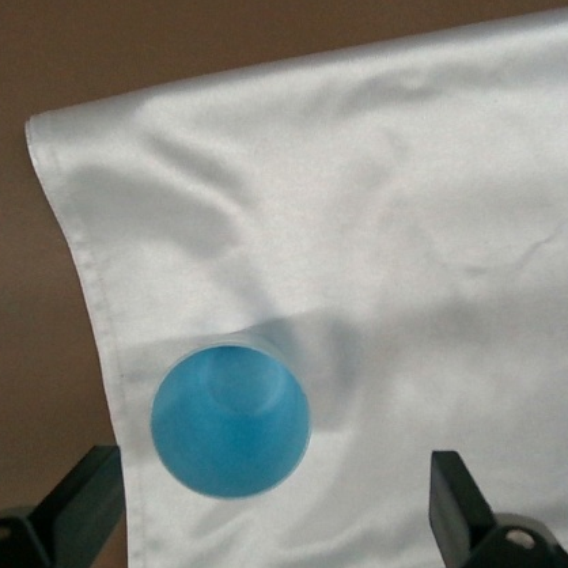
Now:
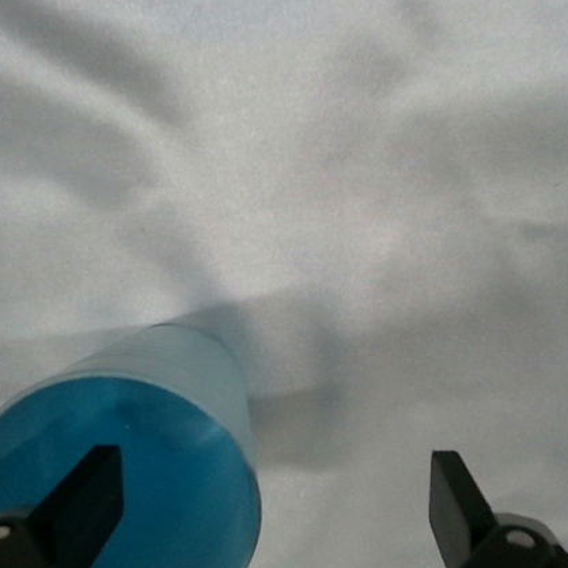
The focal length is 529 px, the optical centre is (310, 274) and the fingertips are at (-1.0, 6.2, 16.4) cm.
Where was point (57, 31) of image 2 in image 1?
[185, 155]
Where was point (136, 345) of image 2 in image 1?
[219, 346]
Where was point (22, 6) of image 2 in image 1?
[166, 142]
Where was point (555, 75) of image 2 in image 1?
[481, 175]
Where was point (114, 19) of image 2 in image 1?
[216, 147]
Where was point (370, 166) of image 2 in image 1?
[368, 231]
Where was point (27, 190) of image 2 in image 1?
[156, 248]
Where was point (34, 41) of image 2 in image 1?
[172, 162]
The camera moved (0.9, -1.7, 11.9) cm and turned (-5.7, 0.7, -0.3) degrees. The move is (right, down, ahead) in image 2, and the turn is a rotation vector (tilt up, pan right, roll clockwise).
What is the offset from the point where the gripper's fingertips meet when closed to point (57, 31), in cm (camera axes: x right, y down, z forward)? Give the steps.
In image 1: (185, 155)
Lens distortion: small
With the camera's turn undone = (185, 155) rotated by (5.7, -0.7, 0.3) degrees = (175, 97)
Parallax in x = 175 - 57 = 118 px
Pixels from centre = 175 - 310 = -135 px
Depth = (focal length * move right - pixels from centre * move ahead) / parallax = (529 * 0.9 - (-135) * 11.9) / 118 = (476.1 - (-1606.5)) / 118 = 2082.6 / 118 = 17.6 cm
Right of the camera: about -8.6 cm
Down from the camera: about -8.2 cm
From the fingertips = (right, down, depth) - fingertips = (-8.6, -8.2, 17.6) - (-1.0, 6.2, 16.4) = (-7.6, -14.4, 1.2) cm
Would the fingertips close on that exact spot? no
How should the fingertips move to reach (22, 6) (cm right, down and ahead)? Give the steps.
In image 1: (166, 142)
Lens distortion: small
With the camera's turn undone = (166, 142) rotated by (5.7, -0.7, 0.3) degrees = (155, 83)
Parallax in x = 155 - 22 = 133 px
Pixels from centre = 155 - 310 = -155 px
Depth = (focal length * move right - pixels from centre * move ahead) / parallax = (529 * 0.9 - (-155) * 11.9) / 133 = (476.1 - (-1844.5)) / 133 = 2320.6 / 133 = 17.4 cm
Right of the camera: about -9.6 cm
Down from the camera: about -9.0 cm
From the fingertips = (right, down, depth) - fingertips = (-9.6, -9.0, 17.4) - (-1.0, 6.2, 16.4) = (-8.6, -15.2, 1.0) cm
Would the fingertips close on that exact spot? no
